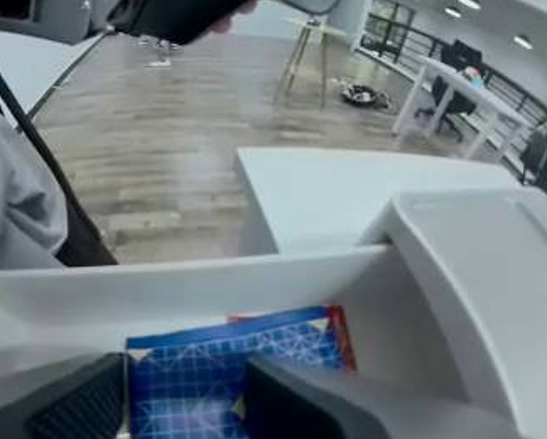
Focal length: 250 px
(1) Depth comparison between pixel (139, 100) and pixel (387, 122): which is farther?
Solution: Pixel (387, 122)
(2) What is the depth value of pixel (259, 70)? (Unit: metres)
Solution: 3.00 metres
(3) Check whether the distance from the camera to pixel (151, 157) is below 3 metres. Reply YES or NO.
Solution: YES
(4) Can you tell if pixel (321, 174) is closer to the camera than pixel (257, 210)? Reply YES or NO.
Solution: NO
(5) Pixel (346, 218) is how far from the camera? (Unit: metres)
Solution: 0.23 metres
